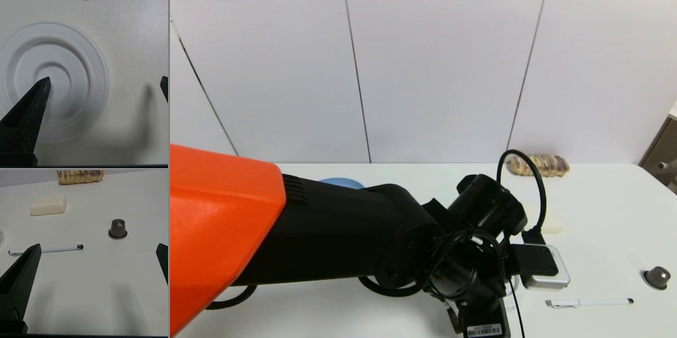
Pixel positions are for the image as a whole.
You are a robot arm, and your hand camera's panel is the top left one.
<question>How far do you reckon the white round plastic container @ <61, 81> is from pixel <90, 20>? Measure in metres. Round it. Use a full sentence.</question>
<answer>The actual distance between the white round plastic container @ <61, 81> and pixel <90, 20> is close to 0.07 m.</answer>
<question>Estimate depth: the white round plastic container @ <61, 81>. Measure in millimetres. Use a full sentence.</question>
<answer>The white round plastic container @ <61, 81> appears at a camera distance of 144 mm.</answer>
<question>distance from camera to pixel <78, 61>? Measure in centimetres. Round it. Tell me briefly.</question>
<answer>Along the camera's viewing axis, pixel <78, 61> is 13 cm out.</answer>
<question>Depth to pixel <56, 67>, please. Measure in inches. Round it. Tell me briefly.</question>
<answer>The camera is separated from pixel <56, 67> by 6 in.</answer>
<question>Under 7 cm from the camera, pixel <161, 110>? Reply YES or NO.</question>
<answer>NO</answer>
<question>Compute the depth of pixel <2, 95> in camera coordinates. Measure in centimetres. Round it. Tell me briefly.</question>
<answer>Pixel <2, 95> has a depth from the camera of 14 cm.</answer>
